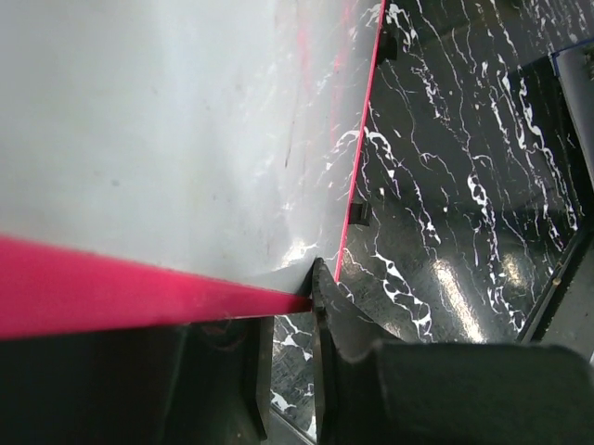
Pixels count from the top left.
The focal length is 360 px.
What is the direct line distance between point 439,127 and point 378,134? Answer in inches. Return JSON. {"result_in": 3.5}
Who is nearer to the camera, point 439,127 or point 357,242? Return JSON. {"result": "point 357,242"}
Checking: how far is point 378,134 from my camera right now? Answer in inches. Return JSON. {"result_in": 12.5}
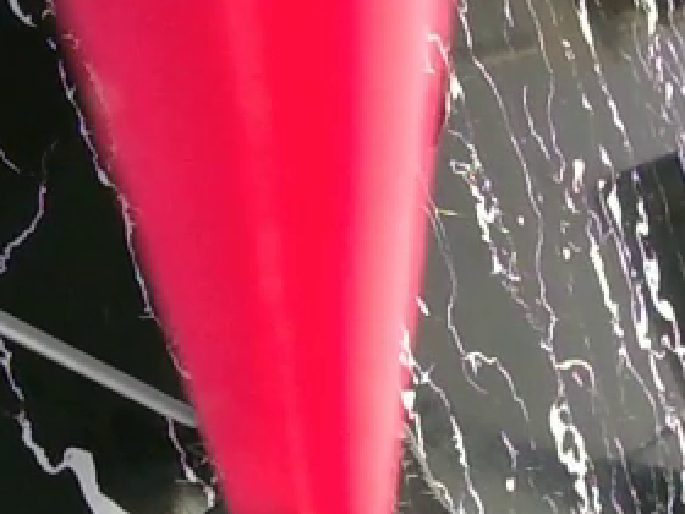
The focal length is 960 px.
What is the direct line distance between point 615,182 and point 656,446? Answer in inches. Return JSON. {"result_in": 6.1}
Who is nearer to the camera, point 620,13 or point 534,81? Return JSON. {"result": "point 534,81"}
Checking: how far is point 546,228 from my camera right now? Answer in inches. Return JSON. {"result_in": 18.5}
